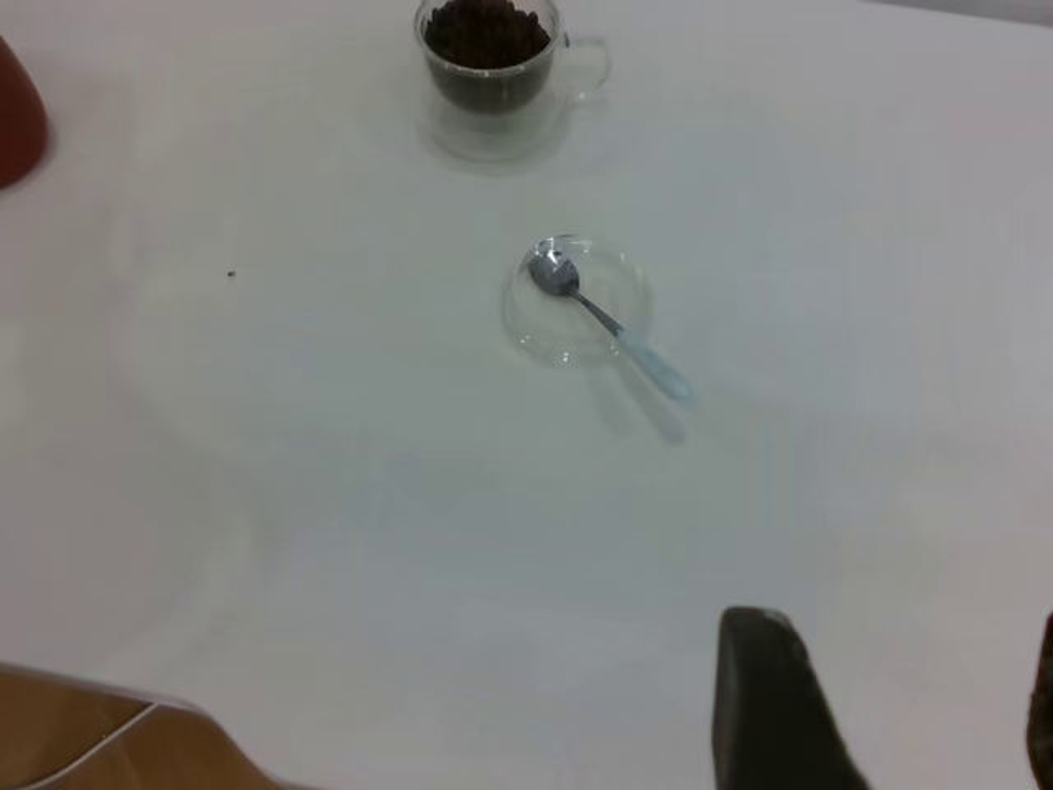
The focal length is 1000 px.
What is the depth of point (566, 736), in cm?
45.0
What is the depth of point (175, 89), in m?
0.659
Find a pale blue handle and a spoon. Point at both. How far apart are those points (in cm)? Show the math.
Pale blue handle: at (660, 371), depth ~ 54.9 cm
Spoon: at (553, 272), depth ~ 57.7 cm
Offset in the image plane ~ 8.2 cm
Depth offset = 57.7 - 54.9 = 2.8 cm
Straight-line distance = sqrt(offset in the image plane**2 + depth offset**2) = sqrt(8.2**2 + 2.8**2) = 8.7 cm
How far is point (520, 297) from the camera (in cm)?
57.6
